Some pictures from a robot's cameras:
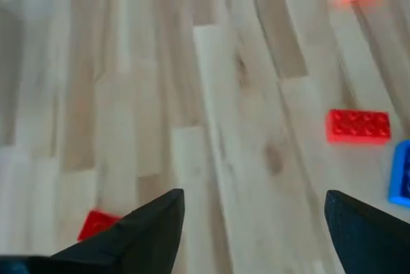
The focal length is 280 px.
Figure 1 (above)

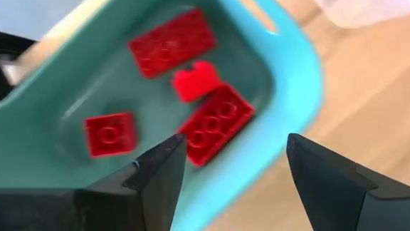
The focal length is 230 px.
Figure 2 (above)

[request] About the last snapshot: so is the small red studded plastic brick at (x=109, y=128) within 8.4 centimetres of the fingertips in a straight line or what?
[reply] no
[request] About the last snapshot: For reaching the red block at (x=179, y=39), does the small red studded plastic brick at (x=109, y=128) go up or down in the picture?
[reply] up
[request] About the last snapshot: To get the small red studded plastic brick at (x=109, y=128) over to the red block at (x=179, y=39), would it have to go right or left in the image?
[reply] right
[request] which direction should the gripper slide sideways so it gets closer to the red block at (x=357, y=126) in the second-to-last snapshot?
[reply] right
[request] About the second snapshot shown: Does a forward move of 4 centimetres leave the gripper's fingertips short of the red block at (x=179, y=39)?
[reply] yes
